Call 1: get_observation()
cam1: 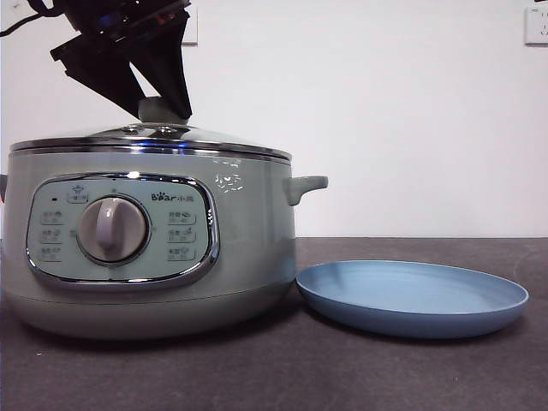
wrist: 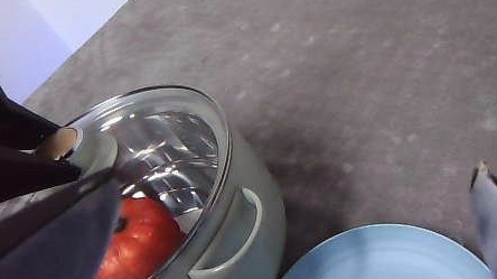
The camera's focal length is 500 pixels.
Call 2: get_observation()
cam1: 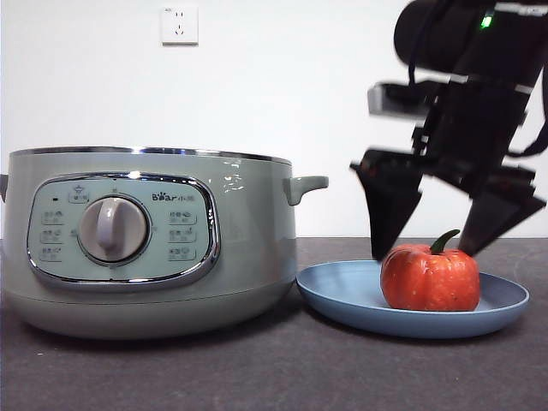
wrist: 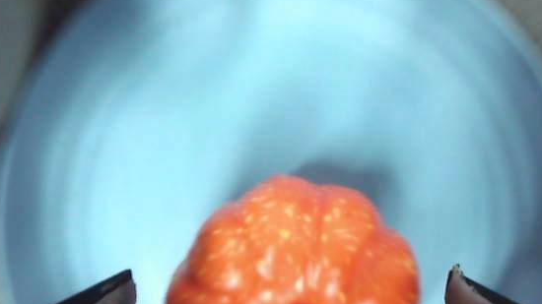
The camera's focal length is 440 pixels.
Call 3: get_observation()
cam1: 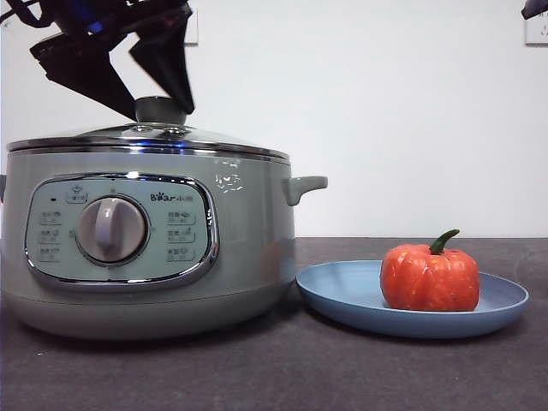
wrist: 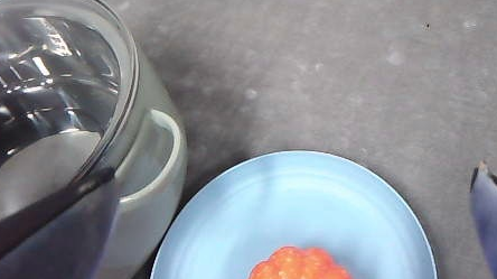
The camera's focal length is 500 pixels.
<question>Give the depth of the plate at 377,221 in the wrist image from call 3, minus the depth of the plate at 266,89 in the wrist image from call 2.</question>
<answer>20.8 centimetres</answer>
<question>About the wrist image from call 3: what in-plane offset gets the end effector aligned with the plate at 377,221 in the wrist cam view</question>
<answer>right by 6.2 centimetres and down by 16.4 centimetres</answer>
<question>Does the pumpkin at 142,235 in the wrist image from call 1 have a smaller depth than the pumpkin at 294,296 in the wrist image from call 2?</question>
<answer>no</answer>
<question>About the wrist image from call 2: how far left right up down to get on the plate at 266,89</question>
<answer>left by 1.0 centimetres and up by 4.9 centimetres</answer>
